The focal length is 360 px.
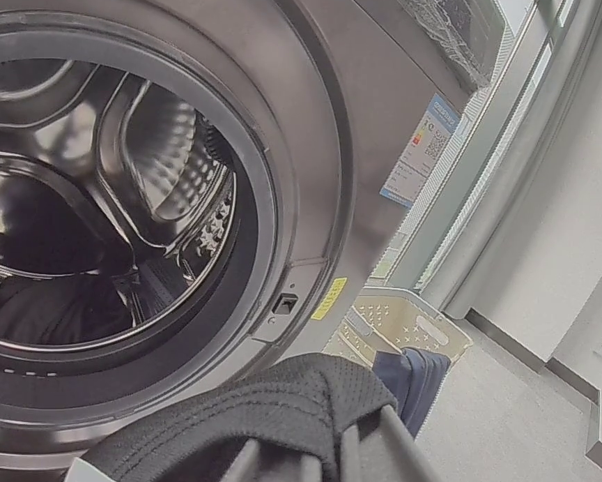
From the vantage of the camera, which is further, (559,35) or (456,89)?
(559,35)

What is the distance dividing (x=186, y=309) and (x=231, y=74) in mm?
250

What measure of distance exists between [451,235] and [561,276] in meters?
0.73

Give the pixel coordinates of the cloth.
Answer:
(212, 439)

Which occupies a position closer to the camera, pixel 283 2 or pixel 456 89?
pixel 283 2

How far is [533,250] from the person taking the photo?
1989 millimetres

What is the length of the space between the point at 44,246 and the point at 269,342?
0.37 m

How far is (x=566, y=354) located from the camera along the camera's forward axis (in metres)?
2.04

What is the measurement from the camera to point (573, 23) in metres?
1.61

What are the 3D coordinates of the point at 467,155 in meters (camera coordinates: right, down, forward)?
(0.930, -0.455, 1.847)

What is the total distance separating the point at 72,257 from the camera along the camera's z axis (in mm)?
505

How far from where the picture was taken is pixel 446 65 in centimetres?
28.7

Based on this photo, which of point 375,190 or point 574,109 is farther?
point 574,109

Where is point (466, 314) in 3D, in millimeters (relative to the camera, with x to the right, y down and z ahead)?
(1049, 494, 2195)

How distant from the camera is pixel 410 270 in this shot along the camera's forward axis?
6.576 ft

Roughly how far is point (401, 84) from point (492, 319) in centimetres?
231.1

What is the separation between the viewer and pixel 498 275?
2140mm

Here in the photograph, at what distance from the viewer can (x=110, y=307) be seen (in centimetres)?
44.0
